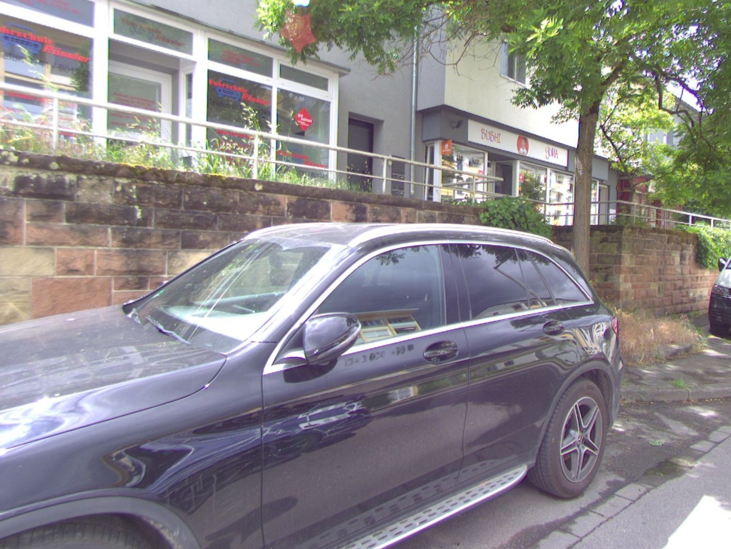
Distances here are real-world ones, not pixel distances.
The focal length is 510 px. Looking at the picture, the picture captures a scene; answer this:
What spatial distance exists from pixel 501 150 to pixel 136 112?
10609 mm

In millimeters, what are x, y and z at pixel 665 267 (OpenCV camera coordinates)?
(6229, -143, 10320)

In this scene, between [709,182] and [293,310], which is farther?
[709,182]

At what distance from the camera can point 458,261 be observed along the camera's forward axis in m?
2.78

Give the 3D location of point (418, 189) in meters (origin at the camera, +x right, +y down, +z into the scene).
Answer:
(1.25, -1.92, 11.88)

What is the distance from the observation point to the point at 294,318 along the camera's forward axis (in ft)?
12.2

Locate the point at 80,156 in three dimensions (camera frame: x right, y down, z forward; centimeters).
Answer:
(-219, -88, 402)

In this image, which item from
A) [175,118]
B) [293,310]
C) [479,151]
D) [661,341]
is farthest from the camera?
[479,151]

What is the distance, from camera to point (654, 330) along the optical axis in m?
6.61

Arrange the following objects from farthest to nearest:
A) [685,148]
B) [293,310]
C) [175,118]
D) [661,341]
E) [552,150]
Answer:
[552,150]
[685,148]
[661,341]
[175,118]
[293,310]

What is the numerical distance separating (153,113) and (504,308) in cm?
312

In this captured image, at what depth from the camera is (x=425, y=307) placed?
4.09 metres

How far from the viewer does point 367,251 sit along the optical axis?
7.62 ft

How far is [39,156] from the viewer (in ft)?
11.8

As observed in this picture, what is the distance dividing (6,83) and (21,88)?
0.09 metres

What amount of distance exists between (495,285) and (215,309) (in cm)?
178

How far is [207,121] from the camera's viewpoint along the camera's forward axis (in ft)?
14.5

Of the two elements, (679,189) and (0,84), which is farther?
(679,189)

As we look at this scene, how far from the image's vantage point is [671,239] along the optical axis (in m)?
10.5

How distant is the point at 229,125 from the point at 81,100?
1.13 meters

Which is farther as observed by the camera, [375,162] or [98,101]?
[375,162]

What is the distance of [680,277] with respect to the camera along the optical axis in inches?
427

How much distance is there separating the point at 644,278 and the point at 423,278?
857 centimetres
